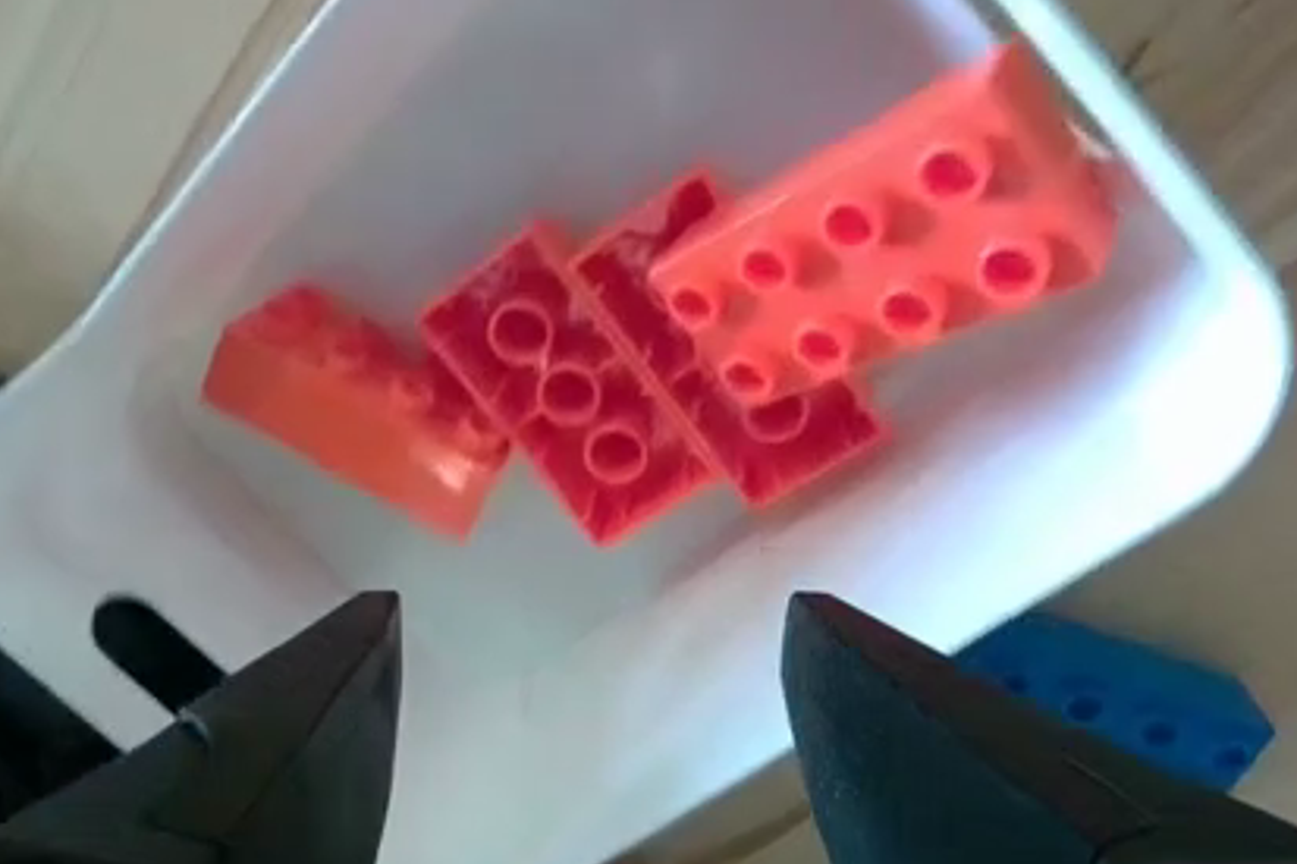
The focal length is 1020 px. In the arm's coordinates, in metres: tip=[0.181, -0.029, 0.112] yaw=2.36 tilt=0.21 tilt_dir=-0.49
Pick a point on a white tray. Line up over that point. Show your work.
White tray: at (566, 45)
Where the gripper would land: (671, 363)
Error right in the image ≈ -0.025 m
Error up in the image ≈ 0.058 m
Image right, in the arm's axes = (cos(yaw), sin(yaw)) = (cos(2.36), sin(2.36)) = (-0.710, 0.704)
Image up, in the arm's axes = (-sin(yaw), cos(yaw)) = (-0.704, -0.710)
Move = error right × image right + error up × image up = -0.025 × (-0.710, 0.704) + 0.058 × (-0.704, -0.710) = (-0.023, -0.059) m
New position = tip + move = (0.181, -0.029) + (-0.023, -0.059) = (0.158, -0.088) m
Distance to move = √((-0.023)² + (-0.059)²) = 0.063 m
Already lined up (within 0.02 m)? 0.063 ≥ 0.02, so no
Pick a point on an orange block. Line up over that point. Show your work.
Orange block: at (315, 378)
Where the gripper would land: (671, 363)
Error right in the image ≈ -0.073 m
Error up in the image ≈ -0.005 m
Image right, in the arm's axes = (cos(yaw), sin(yaw)) = (cos(2.36), sin(2.36)) = (-0.710, 0.704)
Image up, in the arm's axes = (-sin(yaw), cos(yaw)) = (-0.704, -0.710)
Move = error right × image right + error up × image up = -0.073 × (-0.710, 0.704) + (-0.005) × (-0.704, -0.710) = (0.055, -0.048) m
New position = tip + move = (0.181, -0.029) + (0.055, -0.048) = (0.236, -0.077) m
Distance to move = √(0.055² + (-0.048)²) = 0.073 m
Already lined up (within 0.02 m)? 0.073 ≥ 0.02, so no
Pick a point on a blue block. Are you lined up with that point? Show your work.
Blue block: at (1160, 705)
Where the gripper would land: (671, 363)
Error right in the image ≈ 0.107 m
Error up in the image ≈ -0.072 m
Image right, in the arm's axes = (cos(yaw), sin(yaw)) = (cos(2.36), sin(2.36)) = (-0.710, 0.704)
Image up, in the arm's axes = (-sin(yaw), cos(yaw)) = (-0.704, -0.710)
Move = error right × image right + error up × image up = 0.107 × (-0.710, 0.704) + (-0.072) × (-0.704, -0.710) = (-0.025, 0.126) m
New position = tip + move = (0.181, -0.029) + (-0.025, 0.126) = (0.156, 0.097) m
Distance to move = √((-0.025)² + 0.126²) = 0.128 m
Lined up (within 0.02 m)? 0.128 ≥ 0.02, so no
